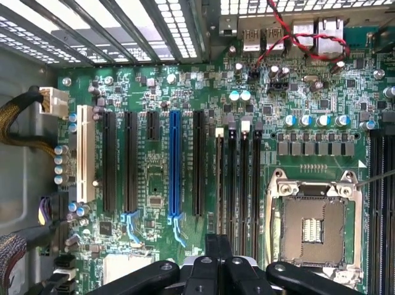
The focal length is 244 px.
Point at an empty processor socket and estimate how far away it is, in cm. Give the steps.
Pixel: (311, 227)
Endpoints: (311, 266), (313, 197)
Span in pixels = √((313 - 311)² + (266 - 197)²) = 69 px
Real span ≈ 5.8 cm
Depth = focal length · real span / span in pixels = 244 · 5.8 / 69 = 20.5 cm
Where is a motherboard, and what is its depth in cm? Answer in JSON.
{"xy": [160, 105], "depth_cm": 21.5}
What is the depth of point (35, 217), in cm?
21.2
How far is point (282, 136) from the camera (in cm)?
20.5
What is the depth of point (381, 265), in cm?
19.4
